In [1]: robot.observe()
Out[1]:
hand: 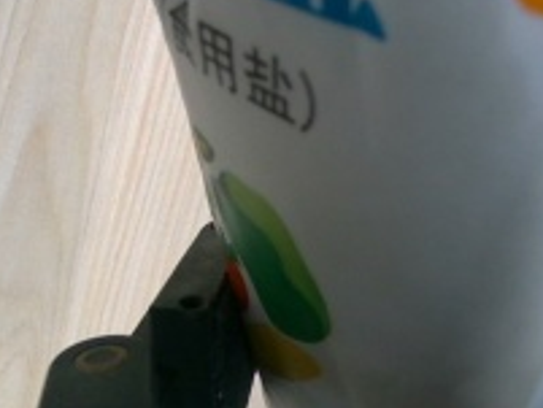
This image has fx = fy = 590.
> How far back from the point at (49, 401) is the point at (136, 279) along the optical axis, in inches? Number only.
8.4
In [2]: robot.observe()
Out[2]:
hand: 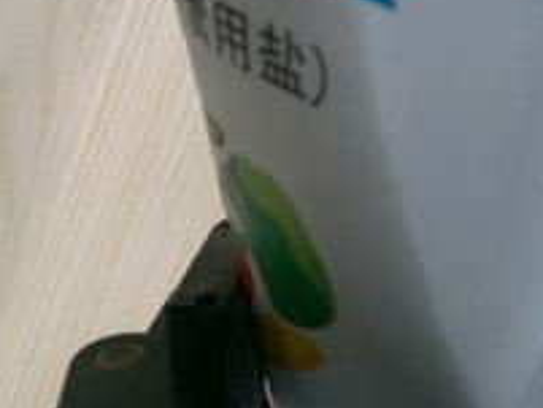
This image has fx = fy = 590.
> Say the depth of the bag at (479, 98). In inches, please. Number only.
1.9
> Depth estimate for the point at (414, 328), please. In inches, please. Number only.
2.5
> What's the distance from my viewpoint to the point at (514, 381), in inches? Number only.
2.5
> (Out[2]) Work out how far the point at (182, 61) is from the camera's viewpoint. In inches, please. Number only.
11.1
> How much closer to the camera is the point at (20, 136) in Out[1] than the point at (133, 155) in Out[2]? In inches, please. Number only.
3.3
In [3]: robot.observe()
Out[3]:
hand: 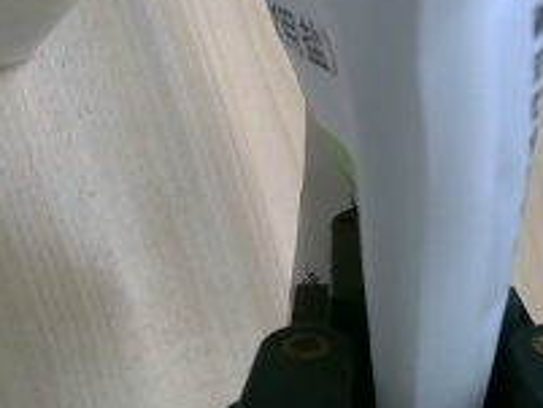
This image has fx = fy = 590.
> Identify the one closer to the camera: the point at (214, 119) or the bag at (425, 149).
bag at (425, 149)
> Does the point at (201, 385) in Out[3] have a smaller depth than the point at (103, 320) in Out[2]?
Yes.
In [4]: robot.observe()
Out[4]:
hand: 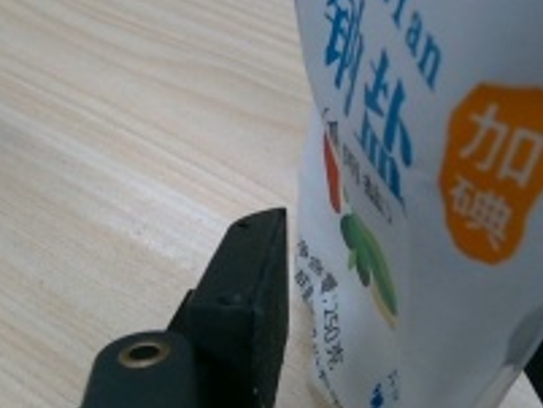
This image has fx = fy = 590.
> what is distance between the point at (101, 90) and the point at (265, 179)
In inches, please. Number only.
3.0
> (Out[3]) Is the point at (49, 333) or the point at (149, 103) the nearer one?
point at (49, 333)
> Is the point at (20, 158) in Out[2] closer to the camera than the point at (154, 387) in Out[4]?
No.
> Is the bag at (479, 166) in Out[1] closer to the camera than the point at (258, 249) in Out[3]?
Yes.
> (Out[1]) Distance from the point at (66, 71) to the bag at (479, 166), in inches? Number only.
7.1
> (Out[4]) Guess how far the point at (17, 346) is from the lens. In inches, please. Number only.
6.4
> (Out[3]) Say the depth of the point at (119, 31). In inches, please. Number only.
8.3
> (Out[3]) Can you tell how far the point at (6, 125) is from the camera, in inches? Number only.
7.1
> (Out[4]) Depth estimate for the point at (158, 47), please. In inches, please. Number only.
9.6
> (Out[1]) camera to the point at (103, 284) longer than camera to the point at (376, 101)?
Yes.
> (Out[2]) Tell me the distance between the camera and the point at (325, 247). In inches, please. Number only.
2.5
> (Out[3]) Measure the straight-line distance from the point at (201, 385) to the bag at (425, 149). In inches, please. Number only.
6.5
